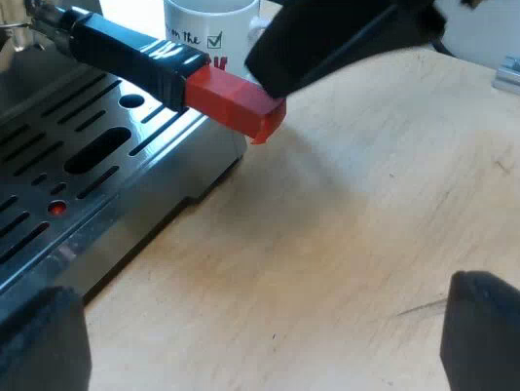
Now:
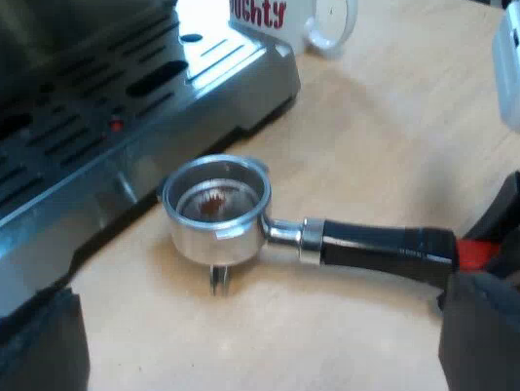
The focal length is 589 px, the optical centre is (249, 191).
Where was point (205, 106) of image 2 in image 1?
[152, 181]
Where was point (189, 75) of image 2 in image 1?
[132, 145]
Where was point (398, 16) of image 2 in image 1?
hidden
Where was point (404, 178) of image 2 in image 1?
[356, 243]
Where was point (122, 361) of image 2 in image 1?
out of view
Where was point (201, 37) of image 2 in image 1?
[141, 99]
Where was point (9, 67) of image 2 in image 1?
out of view
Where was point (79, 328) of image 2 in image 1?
on the gripper
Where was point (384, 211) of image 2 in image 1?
[339, 280]
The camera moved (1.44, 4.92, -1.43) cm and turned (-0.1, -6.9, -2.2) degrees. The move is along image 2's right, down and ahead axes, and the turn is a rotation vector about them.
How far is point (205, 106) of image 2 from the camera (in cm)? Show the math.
Match in image 1: (152, 181)
Lens distortion: small
With the camera's turn undone = (152, 181) rotated by (0.1, 6.9, 2.2) degrees = (224, 178)
Disparity in y = 178 - 106 = 72 px
Pixels from centre = 178 - 191 = -13 px
Depth = (focal length * move down - pixels from centre * move ahead) / disparity = (589 * 4.92 - (-13) * (-1.43)) / 72 = (2897.88 - 18.59) / 72 = 2879.29 / 72 = 40.0 cm
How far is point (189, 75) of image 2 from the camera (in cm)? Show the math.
Match in image 1: (132, 145)
Lens distortion: small
With the camera's turn undone = (132, 145) rotated by (0.1, 6.9, 2.2) degrees = (206, 142)
Disparity in y = 142 - 75 = 67 px
Pixels from centre = 142 - 191 = -49 px
Depth = (focal length * move down - pixels from centre * move ahead) / disparity = (589 * 4.92 - (-49) * (-1.43)) / 67 = (2897.88 - 70.07) / 67 = 2827.81 / 67 = 42.2 cm
